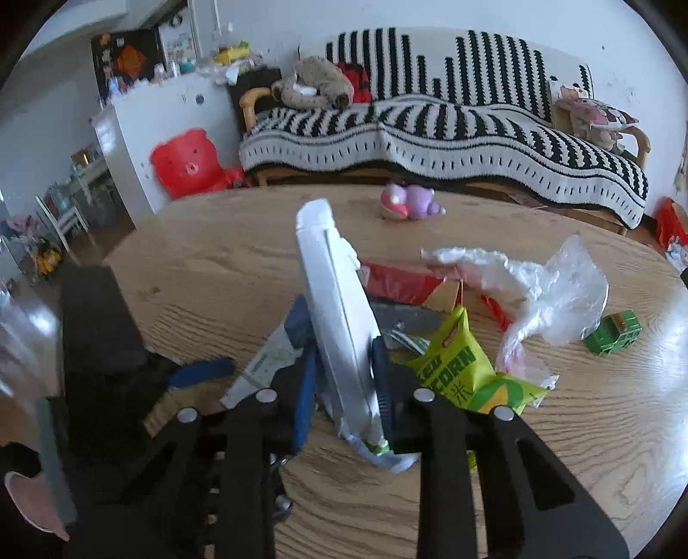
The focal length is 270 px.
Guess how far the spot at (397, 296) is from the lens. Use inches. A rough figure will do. Roughly 7 in from the viewpoint.
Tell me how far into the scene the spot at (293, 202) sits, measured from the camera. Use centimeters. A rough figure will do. I'd estimate 40 cm.
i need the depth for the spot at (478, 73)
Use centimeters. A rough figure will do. Estimated at 82 cm.
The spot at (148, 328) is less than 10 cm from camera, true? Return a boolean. false
